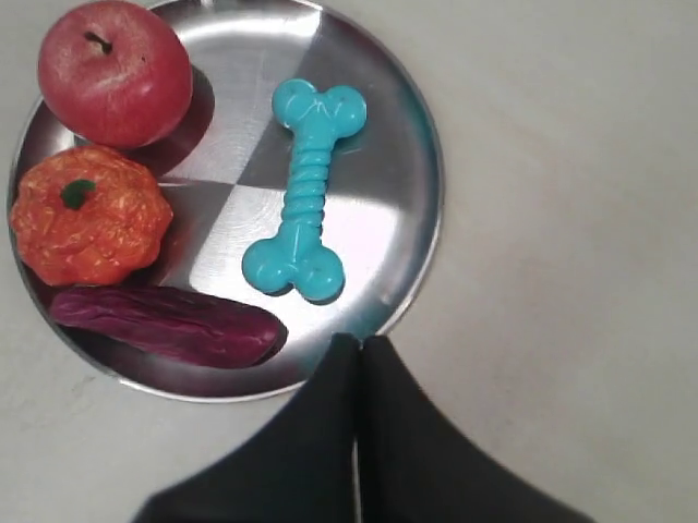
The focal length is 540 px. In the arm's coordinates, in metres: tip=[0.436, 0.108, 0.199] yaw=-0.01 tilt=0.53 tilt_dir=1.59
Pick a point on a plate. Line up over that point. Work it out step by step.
Plate: pixel (221, 166)
Going straight down, the gripper lands at: (348, 354)
Error right in the image: about -0.083 m
Error up in the image: about 0.116 m
Image right, in the arm's axes = (cos(yaw), sin(yaw)) = (cos(-0.01), sin(-0.01)) = (1.000, -0.010)
Image up, in the arm's axes = (-sin(yaw), cos(yaw)) = (0.010, 1.000)
Move = error right * image right + error up * image up = -0.083 * (1.000, -0.010) + 0.116 * (0.010, 1.000) = (-0.082, 0.117) m
Goal = tip + move = (0.436, 0.108) + (-0.082, 0.117) = (0.354, 0.225) m
Distance to move = sqrt((-0.082)^2 + 0.117^2) = 0.143 m
Lined up before the move (within 0.02 m)? 0.143 >= 0.02, so no
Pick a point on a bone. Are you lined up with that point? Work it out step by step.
Bone: pixel (295, 258)
Going straight down, the gripper lands at: (348, 354)
Error right in the image: about -0.032 m
Error up in the image: about 0.054 m
Image right, in the arm's axes = (cos(yaw), sin(yaw)) = (cos(-0.01), sin(-0.01)) = (1.000, -0.010)
Image up, in the arm's axes = (-sin(yaw), cos(yaw)) = (0.010, 1.000)
Move = error right * image right + error up * image up = -0.032 * (1.000, -0.010) + 0.054 * (0.010, 1.000) = (-0.031, 0.054) m
Goal = tip + move = (0.436, 0.108) + (-0.031, 0.054) = (0.405, 0.162) m
Distance to move = sqrt((-0.031)^2 + 0.054^2) = 0.062 m
Lined up (within 0.02 m)? 0.062 >= 0.02, so no
